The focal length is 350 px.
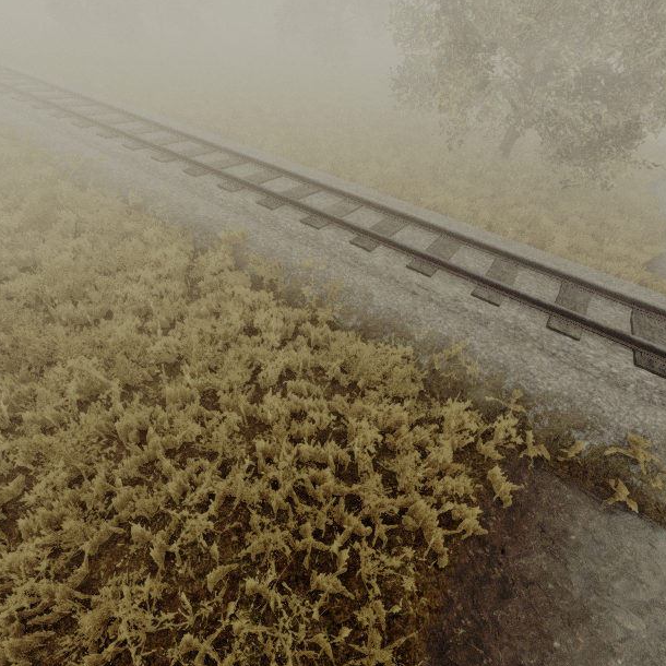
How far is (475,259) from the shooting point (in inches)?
314

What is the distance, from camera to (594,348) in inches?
238

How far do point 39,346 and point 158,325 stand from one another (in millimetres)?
1607

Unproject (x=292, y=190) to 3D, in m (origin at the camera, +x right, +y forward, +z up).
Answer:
(-1.12, 9.54, 3.88)

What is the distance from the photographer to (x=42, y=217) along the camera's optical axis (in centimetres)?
754

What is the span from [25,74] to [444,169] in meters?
18.9

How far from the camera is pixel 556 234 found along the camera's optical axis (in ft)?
32.8

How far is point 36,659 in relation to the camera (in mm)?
2936

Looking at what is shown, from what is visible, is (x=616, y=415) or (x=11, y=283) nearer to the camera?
(x=616, y=415)

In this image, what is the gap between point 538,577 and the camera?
3.97 m

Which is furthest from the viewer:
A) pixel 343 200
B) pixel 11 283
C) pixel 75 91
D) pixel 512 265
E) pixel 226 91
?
pixel 226 91

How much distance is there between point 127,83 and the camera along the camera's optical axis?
1785cm

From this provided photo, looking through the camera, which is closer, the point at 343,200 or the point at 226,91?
the point at 343,200

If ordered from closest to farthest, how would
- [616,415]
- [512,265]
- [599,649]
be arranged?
[599,649] → [616,415] → [512,265]

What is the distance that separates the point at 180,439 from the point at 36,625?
199cm

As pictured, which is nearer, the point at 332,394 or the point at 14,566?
the point at 14,566

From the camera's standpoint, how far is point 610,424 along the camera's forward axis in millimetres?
5121

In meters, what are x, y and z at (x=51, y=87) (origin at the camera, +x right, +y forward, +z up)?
(-11.99, 14.76, 10.44)

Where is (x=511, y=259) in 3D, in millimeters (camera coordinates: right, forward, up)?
(4024, 7988, 1660)

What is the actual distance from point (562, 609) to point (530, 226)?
10.4 m

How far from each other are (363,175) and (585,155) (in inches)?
290

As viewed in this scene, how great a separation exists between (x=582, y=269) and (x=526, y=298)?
3169 mm

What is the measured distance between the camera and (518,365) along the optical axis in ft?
18.8
